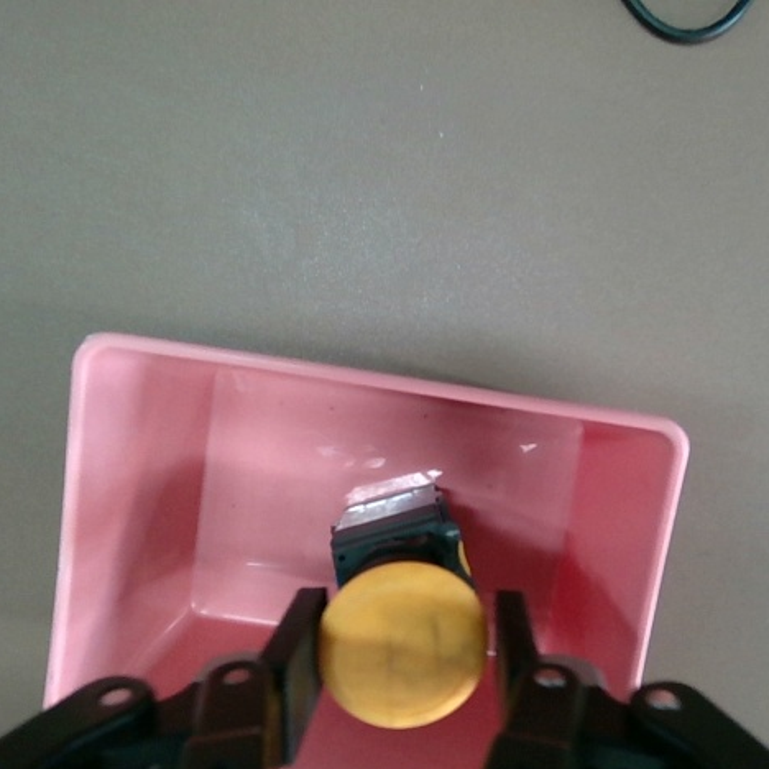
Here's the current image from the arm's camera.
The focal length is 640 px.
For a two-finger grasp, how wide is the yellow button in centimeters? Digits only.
3.8
